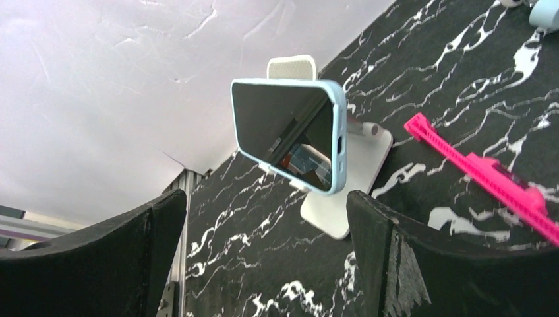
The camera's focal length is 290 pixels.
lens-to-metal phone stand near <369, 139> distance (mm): 273
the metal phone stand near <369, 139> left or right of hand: right
